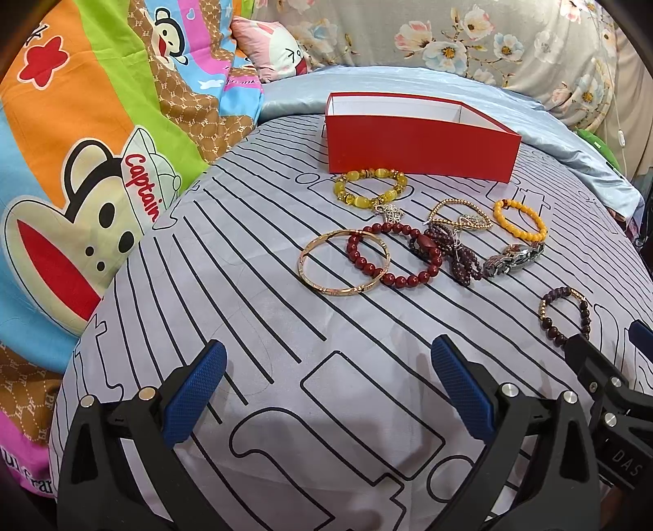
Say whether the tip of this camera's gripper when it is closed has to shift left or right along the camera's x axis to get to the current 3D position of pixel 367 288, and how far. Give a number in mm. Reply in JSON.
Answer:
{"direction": "right", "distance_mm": 26}

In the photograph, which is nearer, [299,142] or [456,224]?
[456,224]

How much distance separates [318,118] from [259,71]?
59.0 centimetres

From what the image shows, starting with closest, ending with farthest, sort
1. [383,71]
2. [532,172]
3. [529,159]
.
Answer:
[532,172], [529,159], [383,71]

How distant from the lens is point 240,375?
0.397 ft

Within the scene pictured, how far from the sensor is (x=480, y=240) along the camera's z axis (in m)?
0.180

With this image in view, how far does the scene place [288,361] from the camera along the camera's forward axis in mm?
126

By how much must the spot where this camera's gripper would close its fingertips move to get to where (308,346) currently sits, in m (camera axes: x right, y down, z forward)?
(-0.010, 0.010, 0.002)

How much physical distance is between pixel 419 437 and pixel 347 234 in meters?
0.146

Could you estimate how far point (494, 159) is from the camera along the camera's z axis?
0.220 metres

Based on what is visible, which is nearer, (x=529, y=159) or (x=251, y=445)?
(x=251, y=445)

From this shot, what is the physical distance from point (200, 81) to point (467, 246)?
0.604m

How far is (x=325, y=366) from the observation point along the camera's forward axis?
0.124 metres

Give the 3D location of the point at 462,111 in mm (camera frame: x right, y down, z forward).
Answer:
(230, -260, 322)

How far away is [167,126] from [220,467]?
1.251 ft

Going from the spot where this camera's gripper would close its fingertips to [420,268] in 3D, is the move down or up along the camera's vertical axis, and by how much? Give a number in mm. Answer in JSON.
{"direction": "up", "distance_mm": 33}

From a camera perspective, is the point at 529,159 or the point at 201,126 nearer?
the point at 529,159

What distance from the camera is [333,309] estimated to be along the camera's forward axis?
0.484 feet

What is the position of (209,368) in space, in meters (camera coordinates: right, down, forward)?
(-0.052, 0.046, 0.096)

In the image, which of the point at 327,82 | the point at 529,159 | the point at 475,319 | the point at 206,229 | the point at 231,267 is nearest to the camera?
the point at 475,319

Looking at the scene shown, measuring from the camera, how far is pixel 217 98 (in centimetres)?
38.9

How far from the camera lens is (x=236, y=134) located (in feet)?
1.332

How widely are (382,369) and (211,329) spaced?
103 millimetres

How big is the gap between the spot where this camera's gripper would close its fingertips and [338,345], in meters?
0.011

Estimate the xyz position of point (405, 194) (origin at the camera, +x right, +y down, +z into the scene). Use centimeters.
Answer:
(7.5, -6.7, 22.5)

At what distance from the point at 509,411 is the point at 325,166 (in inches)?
10.93

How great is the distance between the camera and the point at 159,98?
26.4 cm
